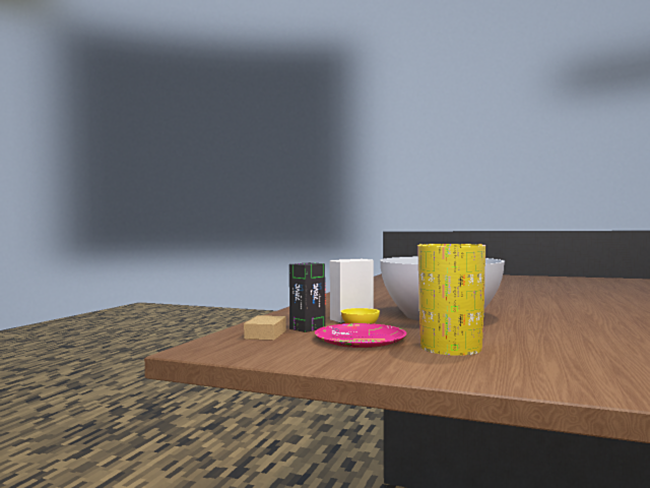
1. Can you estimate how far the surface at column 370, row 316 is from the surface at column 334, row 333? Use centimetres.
7.9
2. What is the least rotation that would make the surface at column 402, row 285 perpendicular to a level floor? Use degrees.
18
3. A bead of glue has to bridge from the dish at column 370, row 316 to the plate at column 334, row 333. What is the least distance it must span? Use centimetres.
0.8
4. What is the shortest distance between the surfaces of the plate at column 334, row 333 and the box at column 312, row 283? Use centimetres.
3.0
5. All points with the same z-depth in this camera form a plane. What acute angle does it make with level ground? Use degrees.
88
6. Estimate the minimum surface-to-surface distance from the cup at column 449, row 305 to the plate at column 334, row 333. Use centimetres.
2.4
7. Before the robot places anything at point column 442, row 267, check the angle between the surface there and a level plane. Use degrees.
89
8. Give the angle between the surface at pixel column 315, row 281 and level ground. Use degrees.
90
